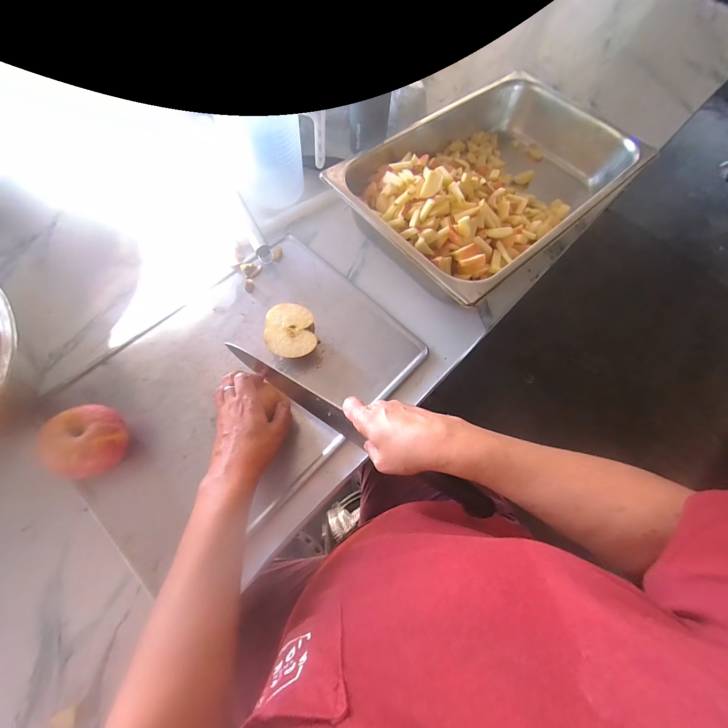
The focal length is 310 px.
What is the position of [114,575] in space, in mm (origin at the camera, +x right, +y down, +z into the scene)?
(-281, 238, 348)

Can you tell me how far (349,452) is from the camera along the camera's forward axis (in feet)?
1.359

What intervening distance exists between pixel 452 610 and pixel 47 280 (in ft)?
2.208

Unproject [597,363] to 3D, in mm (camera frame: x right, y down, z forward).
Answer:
(1026, -4, 1361)

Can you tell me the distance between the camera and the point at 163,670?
217mm

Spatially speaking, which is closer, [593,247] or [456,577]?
[456,577]

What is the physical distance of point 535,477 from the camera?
0.849 ft

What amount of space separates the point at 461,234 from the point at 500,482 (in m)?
0.343

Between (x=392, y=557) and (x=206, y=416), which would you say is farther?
(x=206, y=416)

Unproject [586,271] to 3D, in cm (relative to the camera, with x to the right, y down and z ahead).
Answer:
(97.9, -40.9, 136.4)

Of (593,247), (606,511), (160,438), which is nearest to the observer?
(606,511)

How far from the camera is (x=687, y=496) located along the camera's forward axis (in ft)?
0.739

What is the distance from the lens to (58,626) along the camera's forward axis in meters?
0.328

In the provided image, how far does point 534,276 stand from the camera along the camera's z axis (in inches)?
21.66

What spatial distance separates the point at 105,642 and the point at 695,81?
1674mm

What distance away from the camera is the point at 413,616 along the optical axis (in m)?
0.188

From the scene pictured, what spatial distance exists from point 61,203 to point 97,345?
276 millimetres

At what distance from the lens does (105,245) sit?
50.8cm

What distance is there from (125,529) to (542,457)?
45.8 cm

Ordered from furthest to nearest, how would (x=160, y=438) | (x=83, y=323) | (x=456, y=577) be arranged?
(x=83, y=323) > (x=160, y=438) > (x=456, y=577)

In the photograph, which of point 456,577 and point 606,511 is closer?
point 456,577

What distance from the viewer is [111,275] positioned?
492mm

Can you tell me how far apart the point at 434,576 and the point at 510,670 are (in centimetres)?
6.5
